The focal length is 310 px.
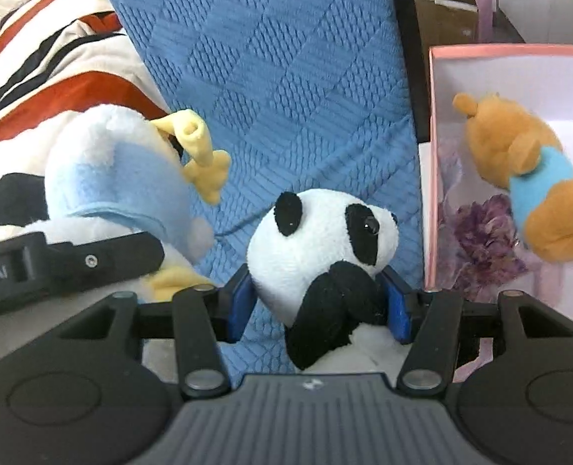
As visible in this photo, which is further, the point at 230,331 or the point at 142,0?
the point at 142,0

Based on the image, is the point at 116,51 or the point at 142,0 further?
the point at 116,51

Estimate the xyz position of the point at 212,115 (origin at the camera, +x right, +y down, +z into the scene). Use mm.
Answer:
(-108, -166, 432)

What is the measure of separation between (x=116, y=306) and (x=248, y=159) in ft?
1.299

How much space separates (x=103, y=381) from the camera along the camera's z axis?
0.056 m

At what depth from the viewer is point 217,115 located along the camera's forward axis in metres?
0.430

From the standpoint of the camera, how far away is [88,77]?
382 mm

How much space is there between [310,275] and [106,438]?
87mm

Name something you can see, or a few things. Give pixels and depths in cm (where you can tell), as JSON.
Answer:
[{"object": "plush panda", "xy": [323, 245], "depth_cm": 11.6}, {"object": "blue textured bed cover", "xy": [258, 26]}]

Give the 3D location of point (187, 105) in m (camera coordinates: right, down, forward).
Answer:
(-0.146, -0.180, 0.422)

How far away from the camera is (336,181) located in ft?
1.389

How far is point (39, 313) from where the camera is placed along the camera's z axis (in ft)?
0.320

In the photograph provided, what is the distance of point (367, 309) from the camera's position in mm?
107

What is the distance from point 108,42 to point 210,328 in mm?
543

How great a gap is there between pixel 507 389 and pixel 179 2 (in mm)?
417

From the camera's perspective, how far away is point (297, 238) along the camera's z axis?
11.8 cm

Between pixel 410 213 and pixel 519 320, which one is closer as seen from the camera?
pixel 519 320

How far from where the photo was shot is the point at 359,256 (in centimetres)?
11.8
